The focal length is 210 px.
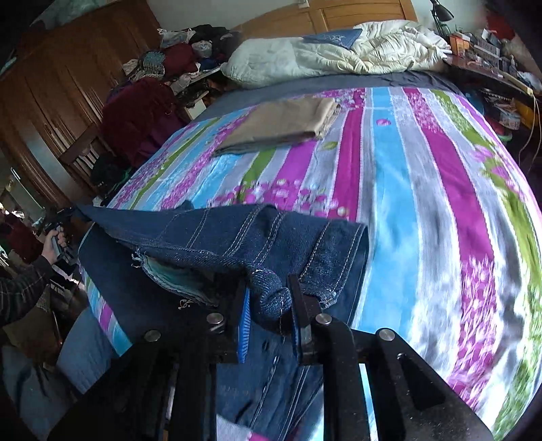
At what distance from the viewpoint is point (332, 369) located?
0.158 ft

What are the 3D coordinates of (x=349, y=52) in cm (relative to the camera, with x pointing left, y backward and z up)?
(-35.6, -64.9, 76.9)

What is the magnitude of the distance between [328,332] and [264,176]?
0.35 m

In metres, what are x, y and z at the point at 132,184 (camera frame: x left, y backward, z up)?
(0.574, -0.718, 0.159)

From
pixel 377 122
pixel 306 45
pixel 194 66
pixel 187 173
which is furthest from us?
pixel 194 66

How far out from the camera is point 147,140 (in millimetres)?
1010

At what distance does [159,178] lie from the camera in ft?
2.03

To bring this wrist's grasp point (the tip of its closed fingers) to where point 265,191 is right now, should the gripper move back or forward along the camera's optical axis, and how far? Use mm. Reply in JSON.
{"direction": "forward", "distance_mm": 231}

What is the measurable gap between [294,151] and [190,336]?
0.40 metres

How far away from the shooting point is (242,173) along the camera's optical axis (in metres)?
0.43

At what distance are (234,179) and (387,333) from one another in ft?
1.34

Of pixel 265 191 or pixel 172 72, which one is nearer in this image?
pixel 265 191

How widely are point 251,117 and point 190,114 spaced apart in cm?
82.1

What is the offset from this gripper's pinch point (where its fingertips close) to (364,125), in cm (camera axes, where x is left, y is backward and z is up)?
(-18.8, -22.8, 23.2)

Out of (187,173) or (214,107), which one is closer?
(187,173)

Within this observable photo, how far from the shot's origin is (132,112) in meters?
0.88

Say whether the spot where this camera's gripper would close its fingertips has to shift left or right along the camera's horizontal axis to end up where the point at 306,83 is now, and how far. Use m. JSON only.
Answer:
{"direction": "right", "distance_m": 0.150}

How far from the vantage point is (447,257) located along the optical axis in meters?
0.15

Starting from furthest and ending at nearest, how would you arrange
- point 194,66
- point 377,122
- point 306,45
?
point 194,66 > point 306,45 > point 377,122

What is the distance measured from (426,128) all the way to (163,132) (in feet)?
4.28

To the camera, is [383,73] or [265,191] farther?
[383,73]

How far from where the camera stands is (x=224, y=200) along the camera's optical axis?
1.287 feet

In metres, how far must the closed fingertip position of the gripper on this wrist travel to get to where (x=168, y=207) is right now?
0.42

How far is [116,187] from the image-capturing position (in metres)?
1.11

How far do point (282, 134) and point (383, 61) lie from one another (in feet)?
2.22

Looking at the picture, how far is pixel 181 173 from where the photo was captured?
57.2cm

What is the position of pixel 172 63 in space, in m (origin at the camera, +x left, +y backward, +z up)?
(0.648, -0.959, 1.056)
